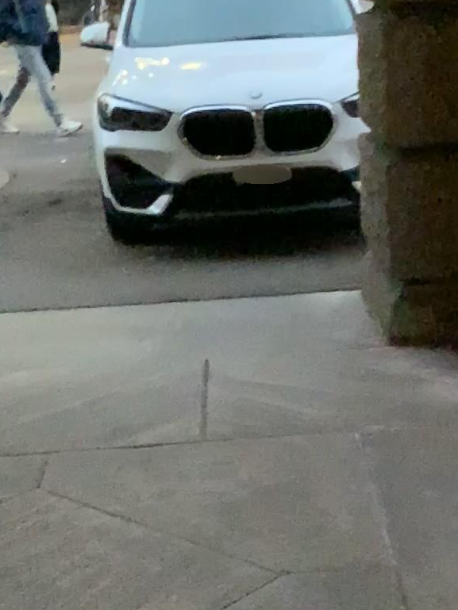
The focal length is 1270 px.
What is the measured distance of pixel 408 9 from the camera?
15.4 ft

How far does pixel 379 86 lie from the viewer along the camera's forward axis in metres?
4.80

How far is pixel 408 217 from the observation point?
4899 mm

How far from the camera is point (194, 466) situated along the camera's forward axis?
151 inches

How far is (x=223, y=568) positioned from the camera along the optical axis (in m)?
3.17

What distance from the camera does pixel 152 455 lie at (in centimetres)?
394
